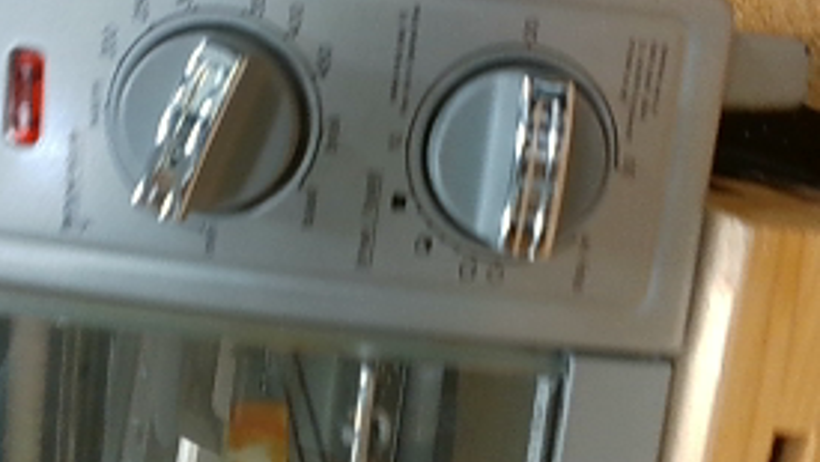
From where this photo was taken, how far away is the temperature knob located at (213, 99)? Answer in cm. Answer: 16.2 cm.
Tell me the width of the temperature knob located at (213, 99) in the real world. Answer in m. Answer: 0.041 m.
